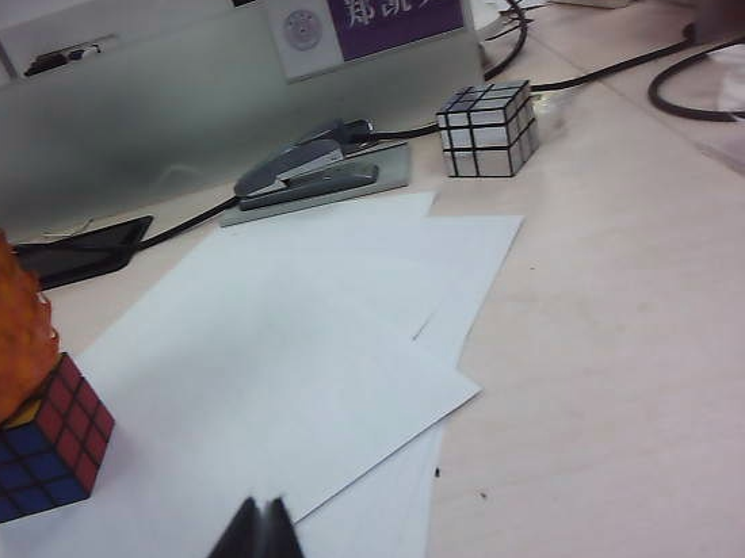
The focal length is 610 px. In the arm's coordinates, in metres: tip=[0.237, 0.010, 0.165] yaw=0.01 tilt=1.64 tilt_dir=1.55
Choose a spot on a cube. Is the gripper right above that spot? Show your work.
Cube: pixel (35, 465)
Spot straight below the gripper: below the image
Error right in the image: about -0.177 m
Error up in the image: about 0.162 m
Image right, in the arm's axes = (cos(yaw), sin(yaw)) = (cos(0.01), sin(0.01)) = (1.000, 0.010)
Image up, in the arm's axes = (-sin(yaw), cos(yaw)) = (-0.010, 1.000)
Move = error right * image right + error up * image up = -0.177 * (1.000, 0.010) + 0.162 * (-0.010, 1.000) = (-0.179, 0.160) m
Goal = tip + move = (0.237, 0.010) + (-0.179, 0.160) = (0.058, 0.170) m
Distance to move = sqrt((-0.179)^2 + 0.160^2) = 0.240 m
Lined up (within 0.02 m)? 0.240 >= 0.02, so no
